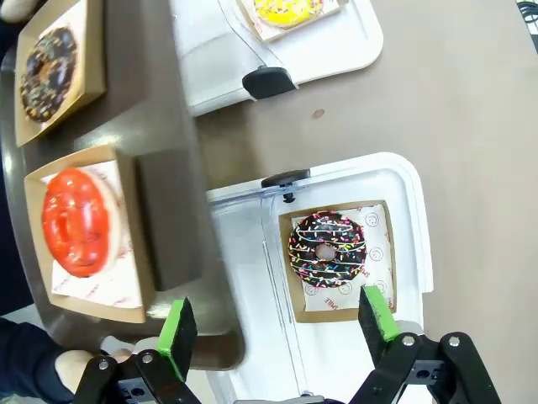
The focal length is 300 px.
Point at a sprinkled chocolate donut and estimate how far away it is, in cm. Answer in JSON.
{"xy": [328, 244], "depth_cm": 34.6}
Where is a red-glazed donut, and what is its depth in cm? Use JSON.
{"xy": [81, 214], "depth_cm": 19.6}
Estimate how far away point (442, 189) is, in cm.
34.0
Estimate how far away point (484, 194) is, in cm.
32.4
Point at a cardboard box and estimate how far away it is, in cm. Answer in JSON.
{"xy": [102, 153], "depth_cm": 19.0}
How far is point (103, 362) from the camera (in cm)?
8.6
